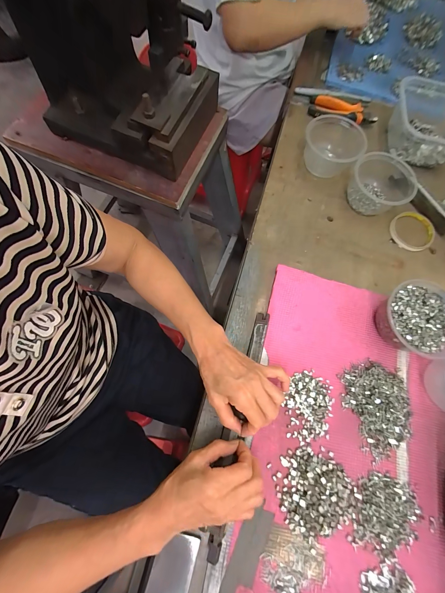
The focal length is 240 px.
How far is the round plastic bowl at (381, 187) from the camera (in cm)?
47.3
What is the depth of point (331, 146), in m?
0.46
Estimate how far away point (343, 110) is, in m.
0.54
